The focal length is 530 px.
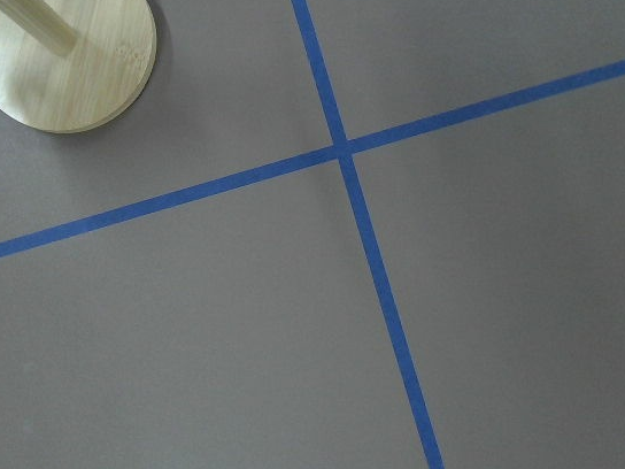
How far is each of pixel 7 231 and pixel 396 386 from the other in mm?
292

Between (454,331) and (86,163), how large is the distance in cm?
28.1

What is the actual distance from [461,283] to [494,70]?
14.9 cm

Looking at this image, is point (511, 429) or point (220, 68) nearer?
point (511, 429)

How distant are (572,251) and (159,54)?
0.318 meters

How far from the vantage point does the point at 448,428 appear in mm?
355

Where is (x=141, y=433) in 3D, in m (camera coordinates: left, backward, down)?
(0.117, -0.364, 0.137)

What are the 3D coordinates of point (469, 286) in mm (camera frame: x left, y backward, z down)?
(-107, -362, 36)

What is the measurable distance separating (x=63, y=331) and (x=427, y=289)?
25.4 cm

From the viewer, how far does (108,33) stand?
37.3cm

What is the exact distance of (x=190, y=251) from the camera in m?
0.372

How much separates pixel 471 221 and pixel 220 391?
0.208 meters

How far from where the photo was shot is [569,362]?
355 mm

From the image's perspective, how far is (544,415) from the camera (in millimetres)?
353

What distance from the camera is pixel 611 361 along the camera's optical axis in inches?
13.94

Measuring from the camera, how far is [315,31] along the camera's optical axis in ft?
1.246

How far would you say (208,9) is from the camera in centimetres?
38.4

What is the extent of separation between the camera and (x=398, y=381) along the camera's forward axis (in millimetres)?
359

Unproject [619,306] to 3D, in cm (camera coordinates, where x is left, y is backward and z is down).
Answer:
(-20.7, -35.6, 4.8)

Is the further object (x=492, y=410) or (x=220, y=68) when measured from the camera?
(x=220, y=68)
